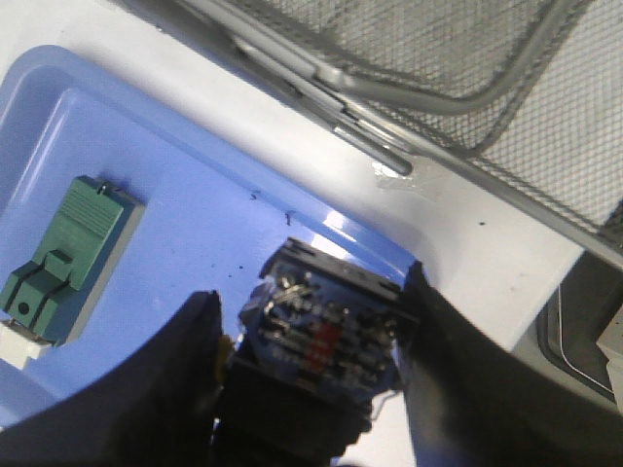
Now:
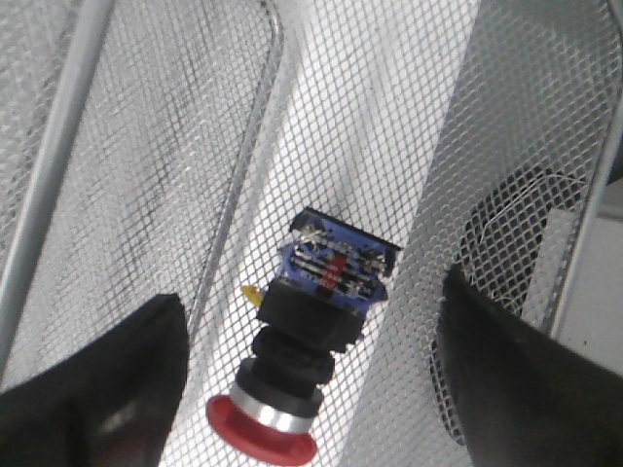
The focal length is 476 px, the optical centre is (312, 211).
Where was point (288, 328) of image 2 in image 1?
moved
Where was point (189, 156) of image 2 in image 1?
out of view
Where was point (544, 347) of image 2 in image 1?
on the gripper
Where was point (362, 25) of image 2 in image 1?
out of view
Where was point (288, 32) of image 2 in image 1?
out of view
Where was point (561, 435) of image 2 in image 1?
on the gripper
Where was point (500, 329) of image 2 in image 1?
on the gripper
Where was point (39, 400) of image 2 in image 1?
on the gripper
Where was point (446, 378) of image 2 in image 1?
on the gripper
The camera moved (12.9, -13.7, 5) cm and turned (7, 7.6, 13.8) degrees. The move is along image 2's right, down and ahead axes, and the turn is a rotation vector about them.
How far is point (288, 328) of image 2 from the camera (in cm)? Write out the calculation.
In image 1: it moved, so can't triangulate
Depth ≈ 14.7 cm
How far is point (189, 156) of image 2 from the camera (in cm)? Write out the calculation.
In image 1: out of view, so can't triangulate
Depth ≈ 26.2 cm
